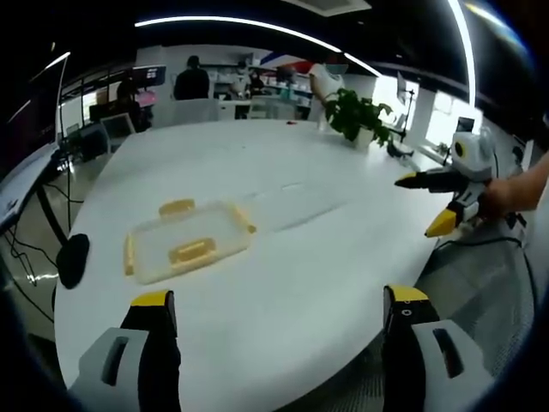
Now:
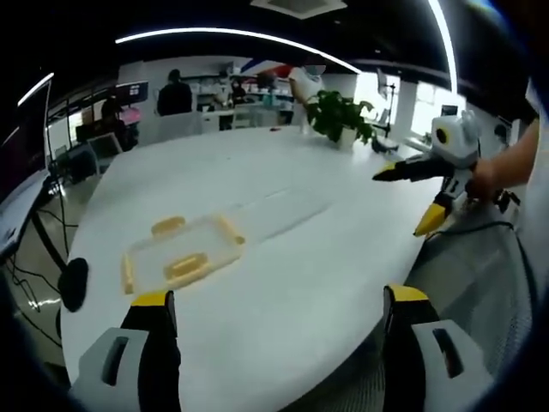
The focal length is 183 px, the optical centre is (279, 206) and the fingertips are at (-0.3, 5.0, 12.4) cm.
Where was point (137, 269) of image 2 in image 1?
[140, 250]
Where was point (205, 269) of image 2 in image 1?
[212, 256]
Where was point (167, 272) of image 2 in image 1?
[172, 256]
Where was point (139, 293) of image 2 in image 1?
[140, 284]
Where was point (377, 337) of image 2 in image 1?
[378, 344]
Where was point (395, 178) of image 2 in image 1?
[414, 186]
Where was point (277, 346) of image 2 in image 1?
[279, 343]
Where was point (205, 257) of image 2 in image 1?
[213, 244]
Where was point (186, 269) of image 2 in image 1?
[193, 254]
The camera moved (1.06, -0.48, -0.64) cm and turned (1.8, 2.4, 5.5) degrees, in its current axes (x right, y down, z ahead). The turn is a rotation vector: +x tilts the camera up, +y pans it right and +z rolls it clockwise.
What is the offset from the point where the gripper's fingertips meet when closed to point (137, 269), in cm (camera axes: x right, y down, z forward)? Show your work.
Same point in image 1: (140, 250)
Lens distortion: too large to triangulate
Depth ≈ 19.8 cm
Right of the camera ≈ -21.1 cm
Down from the camera ≈ 9.2 cm
From the fingertips = (right, down, depth) - fingertips = (-21.1, 9.2, 19.8) - (-0.3, 5.0, 12.4) = (-20.8, 4.2, 7.4) cm
Between the fingers? no
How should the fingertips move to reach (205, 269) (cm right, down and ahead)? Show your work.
Same point in image 1: (212, 256)
Lens distortion: small
Without the rotation = (212, 256) rotated by (-1.8, -2.4, -5.5) degrees = (208, 270)
Disparity in x = 208 - 205 = 3 px, too small to triangulate
Depth ≈ 21.3 cm
Right of the camera ≈ -9.5 cm
Down from the camera ≈ 8.0 cm
From the fingertips = (right, down, depth) - fingertips = (-9.5, 8.0, 21.3) - (-0.3, 5.0, 12.4) = (-9.2, 3.0, 8.9) cm
Between the fingers? no
